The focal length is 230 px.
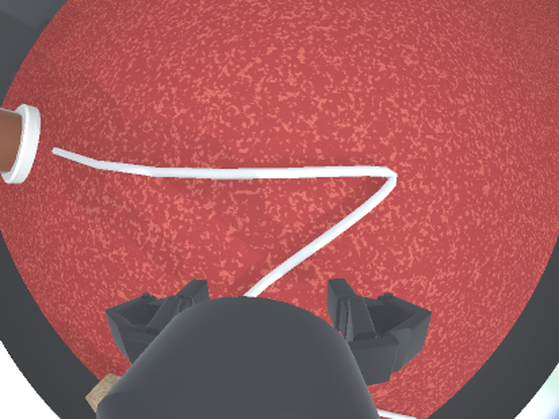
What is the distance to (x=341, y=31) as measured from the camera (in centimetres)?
12.6

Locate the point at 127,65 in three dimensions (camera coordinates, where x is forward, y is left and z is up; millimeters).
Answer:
(132, 121, 117)

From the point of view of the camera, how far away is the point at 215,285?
13.5 centimetres

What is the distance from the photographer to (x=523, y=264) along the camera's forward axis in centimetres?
12.5

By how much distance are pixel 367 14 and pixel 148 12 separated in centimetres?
18.6

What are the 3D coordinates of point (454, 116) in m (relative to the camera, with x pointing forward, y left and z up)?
(0.125, -0.126, 0.069)

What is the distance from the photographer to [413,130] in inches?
5.00

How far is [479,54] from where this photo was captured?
4.74 inches

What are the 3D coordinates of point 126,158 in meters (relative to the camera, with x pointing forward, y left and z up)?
(0.134, 0.106, 0.037)

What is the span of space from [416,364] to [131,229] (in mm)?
238

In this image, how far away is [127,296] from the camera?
13.8cm

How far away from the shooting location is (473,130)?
125 millimetres

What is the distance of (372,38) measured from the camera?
12.5 centimetres

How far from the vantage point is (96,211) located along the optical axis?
0.449 feet

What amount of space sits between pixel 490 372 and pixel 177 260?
92.90 inches

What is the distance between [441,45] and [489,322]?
0.798 feet

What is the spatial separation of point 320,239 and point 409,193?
0.07m

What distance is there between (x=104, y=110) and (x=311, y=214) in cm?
17.6
